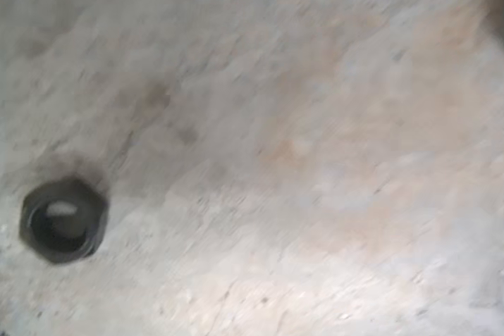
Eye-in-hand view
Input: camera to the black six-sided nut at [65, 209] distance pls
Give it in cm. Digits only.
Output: 14
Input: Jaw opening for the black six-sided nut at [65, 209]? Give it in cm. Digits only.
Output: 2
